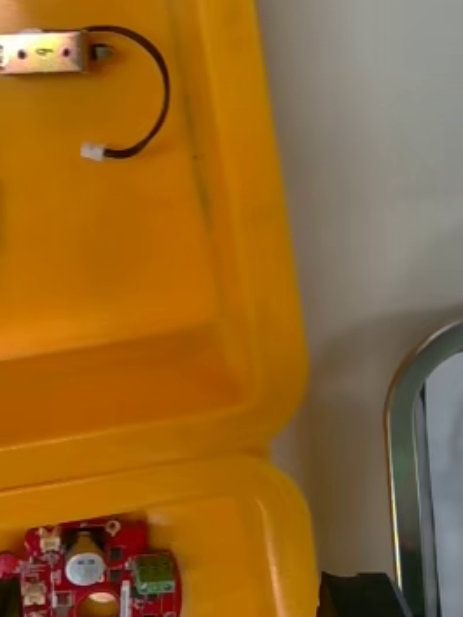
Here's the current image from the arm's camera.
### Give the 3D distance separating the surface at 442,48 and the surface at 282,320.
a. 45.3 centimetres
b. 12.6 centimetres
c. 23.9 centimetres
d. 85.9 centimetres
b

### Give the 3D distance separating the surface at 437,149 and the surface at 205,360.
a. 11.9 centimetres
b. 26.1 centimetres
a

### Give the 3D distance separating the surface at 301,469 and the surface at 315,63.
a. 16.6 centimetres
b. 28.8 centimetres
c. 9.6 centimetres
a

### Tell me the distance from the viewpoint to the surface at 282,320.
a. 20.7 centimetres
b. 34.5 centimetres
a

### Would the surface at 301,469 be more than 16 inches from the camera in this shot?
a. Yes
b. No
b

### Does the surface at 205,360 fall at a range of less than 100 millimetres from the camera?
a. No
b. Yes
a

